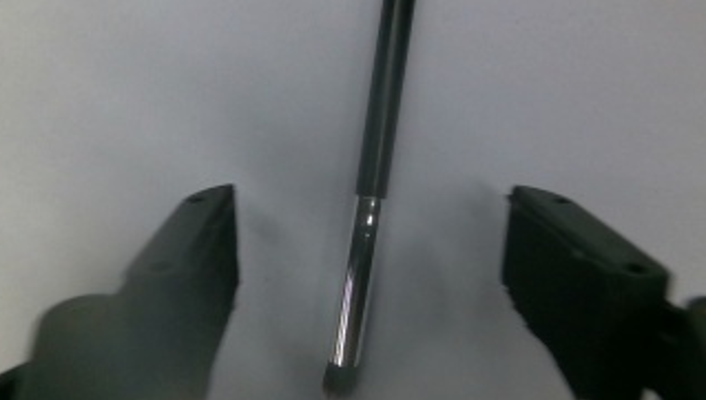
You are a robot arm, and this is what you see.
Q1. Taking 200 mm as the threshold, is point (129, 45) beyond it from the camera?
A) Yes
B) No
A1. B

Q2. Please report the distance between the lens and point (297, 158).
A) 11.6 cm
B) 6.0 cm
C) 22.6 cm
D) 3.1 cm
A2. A

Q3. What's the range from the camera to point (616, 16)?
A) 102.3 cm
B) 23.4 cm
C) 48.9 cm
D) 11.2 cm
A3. D

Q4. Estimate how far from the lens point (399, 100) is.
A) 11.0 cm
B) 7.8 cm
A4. A

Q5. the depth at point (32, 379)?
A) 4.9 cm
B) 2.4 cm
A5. A

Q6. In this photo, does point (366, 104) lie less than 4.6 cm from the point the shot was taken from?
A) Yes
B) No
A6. B

